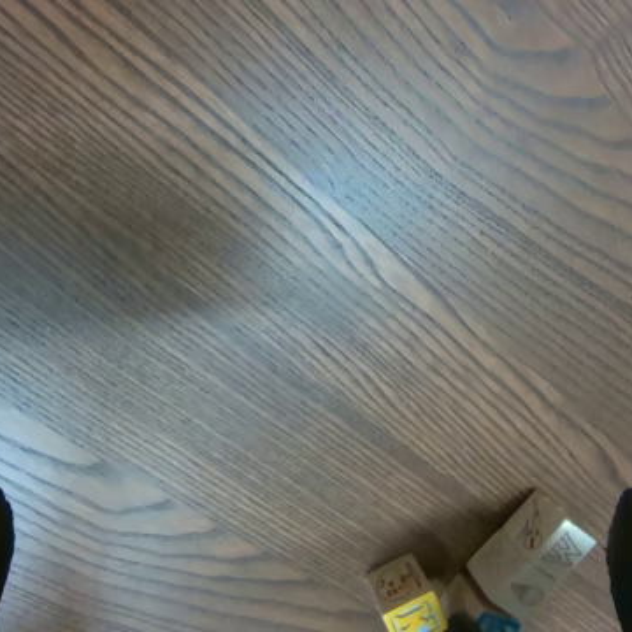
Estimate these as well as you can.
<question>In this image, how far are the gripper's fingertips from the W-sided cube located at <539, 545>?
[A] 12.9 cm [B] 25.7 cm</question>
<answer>[B] 25.7 cm</answer>
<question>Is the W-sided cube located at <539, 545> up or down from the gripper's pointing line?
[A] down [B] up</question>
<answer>[A] down</answer>
